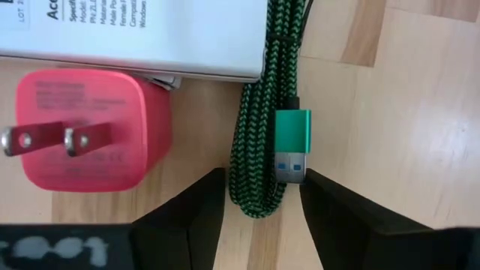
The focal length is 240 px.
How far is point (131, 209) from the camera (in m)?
0.102
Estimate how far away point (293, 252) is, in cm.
11.1
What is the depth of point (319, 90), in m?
0.100
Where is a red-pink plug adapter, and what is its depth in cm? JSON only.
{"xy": [88, 137], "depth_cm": 6.1}
